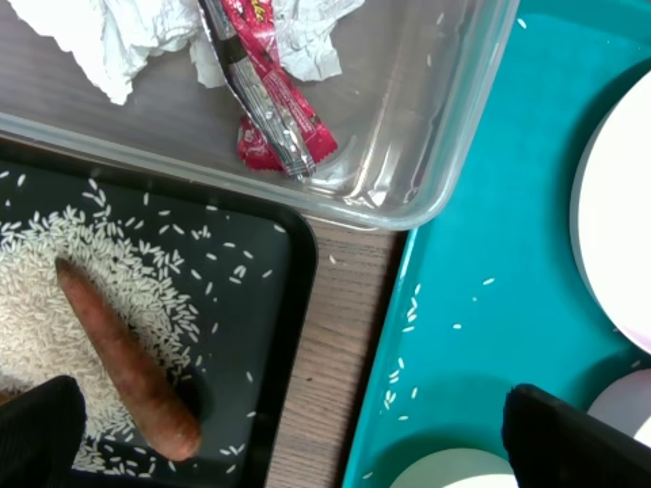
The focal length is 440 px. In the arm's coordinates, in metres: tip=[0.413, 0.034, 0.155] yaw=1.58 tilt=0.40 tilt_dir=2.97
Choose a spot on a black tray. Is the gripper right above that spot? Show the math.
Black tray: pixel (297, 293)
Where the gripper would land: (273, 285)
Offset right in the picture ~ 0.014 m
Offset up in the picture ~ -0.004 m
Picture right, in the arm's axes = (cos(yaw), sin(yaw)) = (cos(1.58), sin(1.58)) = (-0.009, 1.000)
Picture up, in the arm's axes = (-sin(yaw), cos(yaw)) = (-1.000, -0.009)
Move = offset right * picture right + offset up * picture up = 0.014 * (-0.009, 1.000) + (-0.004) * (-1.000, -0.009) = (0.004, 0.014) m
Goal = tip + move = (0.413, 0.034) + (0.004, 0.014) = (0.417, 0.048) m
Distance to move = sqrt(0.004**2 + 0.014**2) = 0.015 m
Lined up (within 0.02 m)? 0.015 < 0.02, so yes
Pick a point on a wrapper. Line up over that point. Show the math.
Wrapper: pixel (266, 94)
Where the gripper would land: (273, 285)
Offset right in the picture ~ -0.005 m
Offset up in the picture ~ 0.094 m
Picture right, in the arm's axes = (cos(yaw), sin(yaw)) = (cos(1.58), sin(1.58)) = (-0.009, 1.000)
Picture up, in the arm's axes = (-sin(yaw), cos(yaw)) = (-1.000, -0.009)
Move = offset right * picture right + offset up * picture up = -0.005 * (-0.009, 1.000) + 0.094 * (-1.000, -0.009) = (-0.094, -0.006) m
Goal = tip + move = (0.413, 0.034) + (-0.094, -0.006) = (0.319, 0.028) m
Distance to move = sqrt((-0.094)**2 + (-0.006)**2) = 0.094 m
Lined up already (within 0.02 m)? 0.094 >= 0.02, so no
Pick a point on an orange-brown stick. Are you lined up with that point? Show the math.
Orange-brown stick: pixel (125, 359)
Where the gripper would land: (273, 285)
Offset right in the picture ~ -0.077 m
Offset up in the picture ~ -0.035 m
Picture right, in the arm's axes = (cos(yaw), sin(yaw)) = (cos(1.58), sin(1.58)) = (-0.009, 1.000)
Picture up, in the arm's axes = (-sin(yaw), cos(yaw)) = (-1.000, -0.009)
Move = offset right * picture right + offset up * picture up = -0.077 * (-0.009, 1.000) + (-0.035) * (-1.000, -0.009) = (0.036, -0.077) m
Goal = tip + move = (0.413, 0.034) + (0.036, -0.077) = (0.449, -0.043) m
Distance to move = sqrt(0.036**2 + (-0.077)**2) = 0.085 m
Lined up (within 0.02 m)? 0.085 >= 0.02, so no
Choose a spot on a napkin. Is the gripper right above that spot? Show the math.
Napkin: pixel (125, 33)
Where the gripper would land: (273, 285)
Offset right in the picture ~ -0.067 m
Offset up in the picture ~ 0.121 m
Picture right, in the arm's axes = (cos(yaw), sin(yaw)) = (cos(1.58), sin(1.58)) = (-0.009, 1.000)
Picture up, in the arm's axes = (-sin(yaw), cos(yaw)) = (-1.000, -0.009)
Move = offset right * picture right + offset up * picture up = -0.067 * (-0.009, 1.000) + 0.121 * (-1.000, -0.009) = (-0.120, -0.068) m
Goal = tip + move = (0.413, 0.034) + (-0.120, -0.068) = (0.293, -0.034) m
Distance to move = sqrt((-0.120)**2 + (-0.068)**2) = 0.138 m
Lined up (within 0.02 m)? 0.138 >= 0.02, so no
